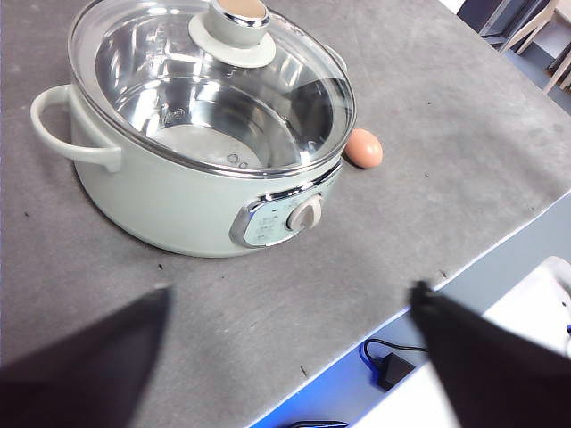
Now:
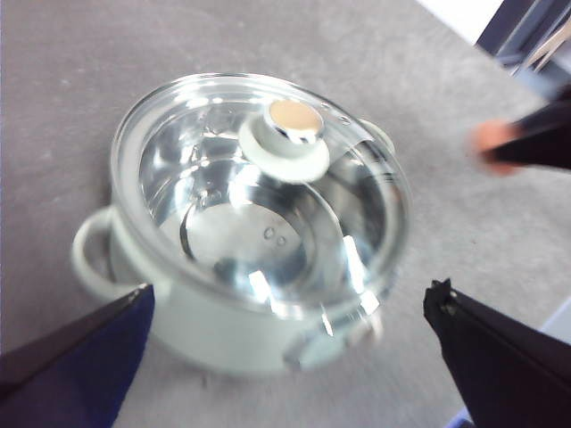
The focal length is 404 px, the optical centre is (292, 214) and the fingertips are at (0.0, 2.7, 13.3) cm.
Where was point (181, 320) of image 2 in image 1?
[133, 193]
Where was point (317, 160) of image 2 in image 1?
[263, 51]
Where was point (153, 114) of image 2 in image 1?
[110, 17]
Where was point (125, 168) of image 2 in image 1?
[81, 53]
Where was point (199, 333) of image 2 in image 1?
[150, 206]
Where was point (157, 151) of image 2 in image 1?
[117, 56]
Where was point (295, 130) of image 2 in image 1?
[242, 16]
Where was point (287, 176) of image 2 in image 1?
[237, 62]
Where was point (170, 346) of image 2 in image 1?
[127, 228]
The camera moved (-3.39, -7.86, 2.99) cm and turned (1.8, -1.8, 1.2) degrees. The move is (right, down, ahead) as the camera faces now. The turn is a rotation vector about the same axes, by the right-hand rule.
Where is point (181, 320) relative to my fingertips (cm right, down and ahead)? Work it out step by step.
Same point in image 1: (133, 193)
Lens distortion: small
Corrected for the turn = (133, 193) rotated by (-1.8, 1.8, -1.2) degrees = (147, 209)
Disparity in y = 209 - 320 = -111 px
Pixels from centre = 209 - 214 = -5 px
Depth = (focal length * move down - pixels from centre * move ahead) / disparity = (404 * (-7.86) - (-5) * 2.99) / (-111) = (-3175.44 - (-14.95)) / (-111) = -3160.49 / (-111) = 28.5 cm
Right of the camera = (x - centre x) * depth / focal length = (181 - 292) * 28.5 / 404 = -7.8 cm
Down from the camera = (y - centre y) * depth / focal length = (320 - 214) * 28.5 / 404 = 7.5 cm
From the fingertips = (right, down, depth) - fingertips = (-7.8, 7.5, 28.5) - (0.0, 2.7, 13.3) = (-7.8, 4.8, 15.2) cm
Would closing now pinch that exact spot? no
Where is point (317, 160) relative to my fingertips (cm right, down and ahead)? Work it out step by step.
Same point in image 1: (263, 51)
Lens distortion: small
Corrected for the turn = (263, 51) rotated by (-1.8, 1.8, -1.2) degrees = (273, 66)
Disparity in y = 66 - 160 = -94 px
Pixels from centre = 66 - 214 = -148 px
Depth = (focal length * move down - pixels from centre * move ahead) / disparity = (404 * (-7.86) - (-148) * 2.99) / (-94) = (-3175.44 - (-442.52)) / (-94) = -2732.92 / (-94) = 29.1 cm
Right of the camera = (x - centre x) * depth / focal length = (317 - 292) * 29.1 / 404 = 1.8 cm
Down from the camera = (y - centre y) * depth / focal length = (160 - 214) * 29.1 / 404 = -3.9 cm
From the fingertips = (right, down, depth) - fingertips = (1.8, -3.9, 29.1) - (0.0, 2.7, 13.3) = (1.8, -6.6, 15.8) cm
Would closing now pinch that exact spot? no
